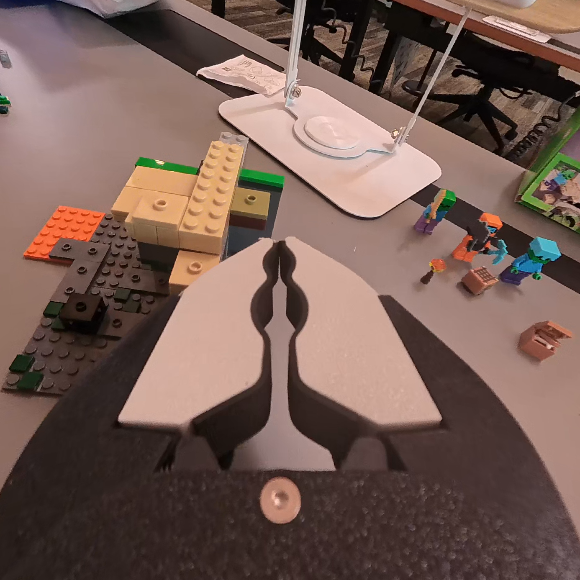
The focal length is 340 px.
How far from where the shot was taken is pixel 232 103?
1.211 feet

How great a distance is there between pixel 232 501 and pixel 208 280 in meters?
0.062

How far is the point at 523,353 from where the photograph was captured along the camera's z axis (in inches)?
9.72

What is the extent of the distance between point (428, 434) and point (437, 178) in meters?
0.357

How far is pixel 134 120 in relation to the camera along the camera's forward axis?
31.9 cm

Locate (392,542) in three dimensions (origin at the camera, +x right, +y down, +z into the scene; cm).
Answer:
(1.4, 3.4, 4.9)

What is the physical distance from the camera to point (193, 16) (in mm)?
528

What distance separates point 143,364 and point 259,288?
37mm

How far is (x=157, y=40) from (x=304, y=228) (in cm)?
39.6

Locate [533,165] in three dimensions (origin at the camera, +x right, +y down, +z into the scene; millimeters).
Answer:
(275, -143, 380)

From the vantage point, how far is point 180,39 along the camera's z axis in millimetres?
460

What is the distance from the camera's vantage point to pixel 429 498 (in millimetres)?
53

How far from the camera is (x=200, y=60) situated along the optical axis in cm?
43.1

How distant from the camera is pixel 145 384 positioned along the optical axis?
0.072 meters

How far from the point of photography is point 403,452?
0.063 metres

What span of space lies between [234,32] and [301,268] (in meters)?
0.591

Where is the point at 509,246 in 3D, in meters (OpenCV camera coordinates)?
(0.205, -0.043, 0.319)
